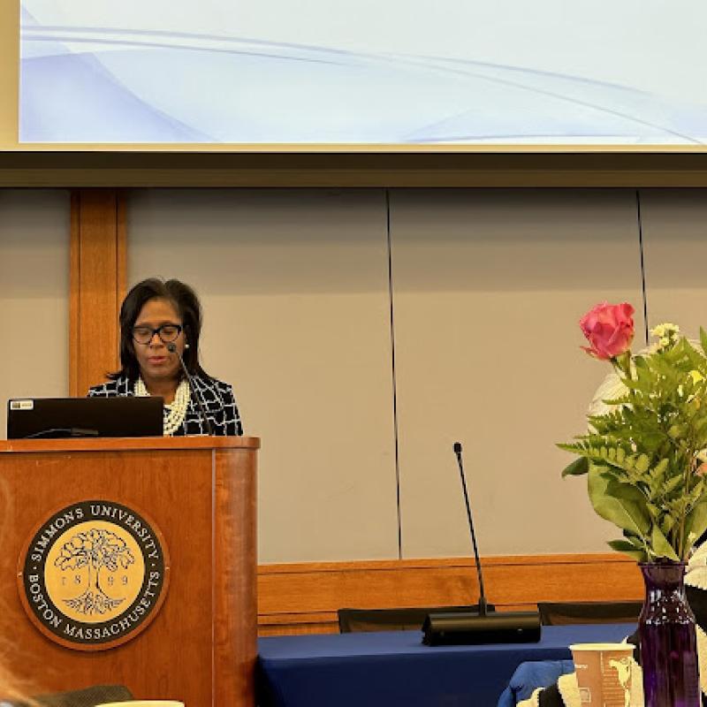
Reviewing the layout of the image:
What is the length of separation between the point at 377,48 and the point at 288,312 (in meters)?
1.11

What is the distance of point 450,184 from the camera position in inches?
332

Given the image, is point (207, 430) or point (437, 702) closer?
point (437, 702)

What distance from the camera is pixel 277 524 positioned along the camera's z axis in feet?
27.8

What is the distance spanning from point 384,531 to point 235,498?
3732mm

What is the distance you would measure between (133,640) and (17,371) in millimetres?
3992

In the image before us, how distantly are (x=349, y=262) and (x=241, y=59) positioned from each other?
3.14 feet

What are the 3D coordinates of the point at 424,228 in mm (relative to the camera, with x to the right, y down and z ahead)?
(286, -503, 8841)

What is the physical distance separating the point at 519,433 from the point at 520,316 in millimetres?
489

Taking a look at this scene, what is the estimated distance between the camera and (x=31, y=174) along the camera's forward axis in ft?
26.6

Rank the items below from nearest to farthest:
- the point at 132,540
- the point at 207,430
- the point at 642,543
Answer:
the point at 642,543 → the point at 132,540 → the point at 207,430

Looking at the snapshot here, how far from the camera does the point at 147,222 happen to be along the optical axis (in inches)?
341

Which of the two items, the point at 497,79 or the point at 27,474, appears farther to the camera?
the point at 497,79

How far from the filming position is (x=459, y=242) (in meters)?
8.86

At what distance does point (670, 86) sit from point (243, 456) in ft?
13.4

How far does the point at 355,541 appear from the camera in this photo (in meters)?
8.51

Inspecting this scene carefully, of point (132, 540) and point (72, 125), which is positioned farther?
point (72, 125)

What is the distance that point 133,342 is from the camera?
6.25m

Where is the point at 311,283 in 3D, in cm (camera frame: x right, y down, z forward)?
(-17, -28, 875)

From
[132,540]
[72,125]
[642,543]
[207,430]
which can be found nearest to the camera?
[642,543]

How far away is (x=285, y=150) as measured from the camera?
8.16 metres

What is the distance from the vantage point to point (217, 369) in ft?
28.4

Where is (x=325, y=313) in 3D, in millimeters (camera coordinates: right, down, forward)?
(-111, -160, 8739)
